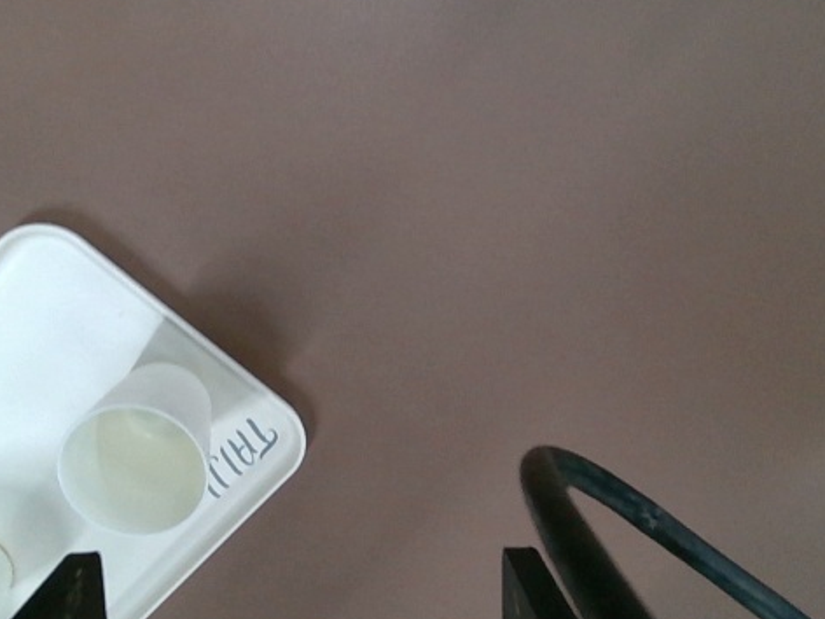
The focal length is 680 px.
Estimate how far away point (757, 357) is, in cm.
42.9
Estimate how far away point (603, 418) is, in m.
0.438
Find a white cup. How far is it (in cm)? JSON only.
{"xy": [135, 457], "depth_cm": 39.2}
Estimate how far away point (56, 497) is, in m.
0.435
